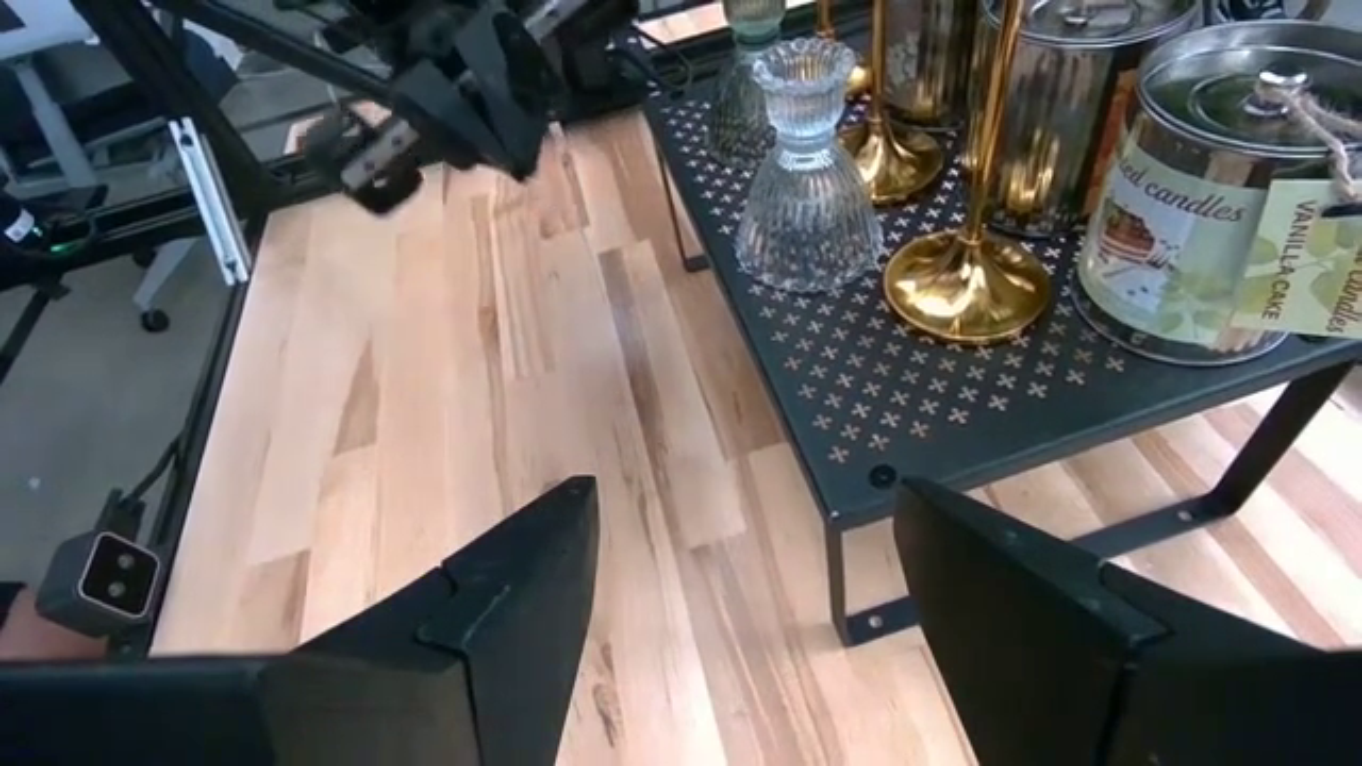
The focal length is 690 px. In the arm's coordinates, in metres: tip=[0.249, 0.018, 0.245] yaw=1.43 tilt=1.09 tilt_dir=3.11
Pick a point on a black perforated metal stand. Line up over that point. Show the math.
Black perforated metal stand: pixel (958, 384)
Where the gripper would land: below the picture
Gap right in the picture ≈ 0.067 m
Gap up in the picture ≈ 0.119 m
Picture right, in the arm's axes = (cos(yaw), sin(yaw)) = (cos(1.43), sin(1.43)) = (0.140, 0.990)
Picture up, in the arm's axes = (-sin(yaw), cos(yaw)) = (-0.990, 0.140)
Move = gap right × picture right + gap up × picture up = 0.067 × (0.140, 0.990) + 0.119 × (-0.990, 0.140) = (-0.108, 0.083) m
New position = tip + move = (0.249, 0.018) + (-0.108, 0.083) = (0.141, 0.101) m
Length of the move = √((-0.108)² + 0.083²) = 0.136 m
Already lined up (within 0.02 m)? 0.136 ≥ 0.02, so no
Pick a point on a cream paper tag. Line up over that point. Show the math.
Cream paper tag: pixel (1290, 260)
Where the gripper would land: below the picture
Gap right in the picture ≈ 0.155 m
Gap up in the picture ≈ 0.104 m
Picture right, in the arm's axes = (cos(yaw), sin(yaw)) = (cos(1.43), sin(1.43)) = (0.140, 0.990)
Picture up, in the arm's axes = (-sin(yaw), cos(yaw)) = (-0.990, 0.140)
Move = gap right × picture right + gap up × picture up = 0.155 × (0.140, 0.990) + 0.104 × (-0.990, 0.140) = (-0.081, 0.168) m
New position = tip + move = (0.249, 0.018) + (-0.081, 0.168) = (0.168, 0.186) m
Length of the move = √((-0.081)² + 0.168²) = 0.187 m
Already lined up (within 0.02 m)? 0.187 ≥ 0.02, so no
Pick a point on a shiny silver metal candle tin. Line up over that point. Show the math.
Shiny silver metal candle tin: pixel (1228, 181)
Where the gripper would land: below the picture
Gap right in the picture ≈ 0.140 m
Gap up in the picture ≈ 0.121 m
Picture right, in the arm's axes = (cos(yaw), sin(yaw)) = (cos(1.43), sin(1.43)) = (0.140, 0.990)
Picture up, in the arm's axes = (-sin(yaw), cos(yaw)) = (-0.990, 0.140)
Move = gap right × picture right + gap up × picture up = 0.140 × (0.140, 0.990) + 0.121 × (-0.990, 0.140) = (-0.100, 0.156) m
New position = tip + move = (0.249, 0.018) + (-0.100, 0.156) = (0.149, 0.174) m
Length of the move = √((-0.100)² + 0.156²) = 0.185 m
Already lined up (within 0.02 m)? 0.185 ≥ 0.02, so no
